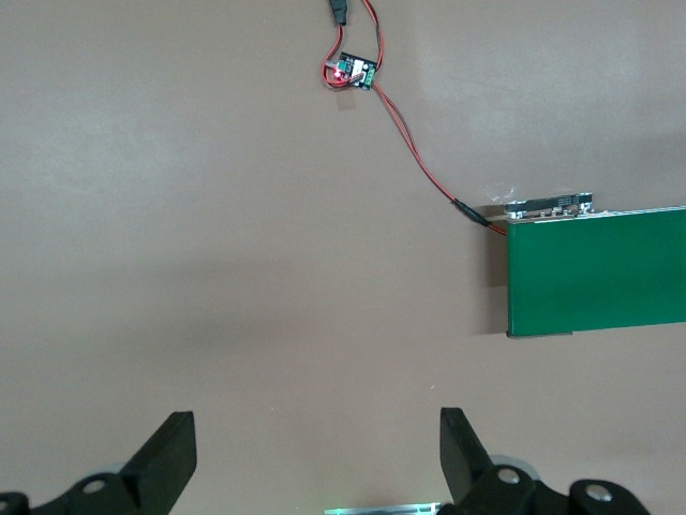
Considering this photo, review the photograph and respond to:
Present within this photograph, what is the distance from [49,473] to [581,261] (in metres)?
0.869

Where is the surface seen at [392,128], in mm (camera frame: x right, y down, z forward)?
(62, -180, 558)

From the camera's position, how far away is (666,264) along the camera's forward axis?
516 millimetres

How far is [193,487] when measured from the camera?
26.62 inches

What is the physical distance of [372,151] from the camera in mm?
565

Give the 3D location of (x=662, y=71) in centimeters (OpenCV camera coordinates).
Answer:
(41.2, -24.8, 53.6)

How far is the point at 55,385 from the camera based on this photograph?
64.4 cm

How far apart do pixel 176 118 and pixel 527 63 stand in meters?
0.472

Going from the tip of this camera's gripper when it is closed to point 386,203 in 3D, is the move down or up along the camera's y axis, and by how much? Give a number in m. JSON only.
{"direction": "up", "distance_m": 0.144}

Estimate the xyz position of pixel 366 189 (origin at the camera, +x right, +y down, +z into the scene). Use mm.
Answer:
(27, -100, 575)

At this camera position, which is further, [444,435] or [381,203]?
[381,203]

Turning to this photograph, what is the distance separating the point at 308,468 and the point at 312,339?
22.1 centimetres

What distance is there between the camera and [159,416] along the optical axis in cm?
65.1

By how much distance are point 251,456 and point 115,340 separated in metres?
0.279

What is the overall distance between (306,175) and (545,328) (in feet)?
1.236

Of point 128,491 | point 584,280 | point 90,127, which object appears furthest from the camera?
point 90,127

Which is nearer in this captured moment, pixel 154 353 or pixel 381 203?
pixel 381 203

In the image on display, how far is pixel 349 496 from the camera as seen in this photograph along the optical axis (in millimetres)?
675

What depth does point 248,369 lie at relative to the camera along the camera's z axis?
2.075ft

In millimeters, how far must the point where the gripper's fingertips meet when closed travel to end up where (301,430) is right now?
532

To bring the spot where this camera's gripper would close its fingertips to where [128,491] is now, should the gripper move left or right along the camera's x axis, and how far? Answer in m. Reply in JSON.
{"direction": "left", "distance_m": 0.045}

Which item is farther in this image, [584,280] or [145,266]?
[145,266]

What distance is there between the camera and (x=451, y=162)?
565mm

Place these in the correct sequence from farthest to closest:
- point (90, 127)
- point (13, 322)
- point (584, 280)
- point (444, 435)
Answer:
point (13, 322) > point (90, 127) > point (584, 280) > point (444, 435)

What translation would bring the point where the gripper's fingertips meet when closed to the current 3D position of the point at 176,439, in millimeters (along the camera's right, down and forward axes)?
(-45, -5, -31)

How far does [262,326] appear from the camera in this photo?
618 mm

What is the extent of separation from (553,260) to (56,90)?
691 mm
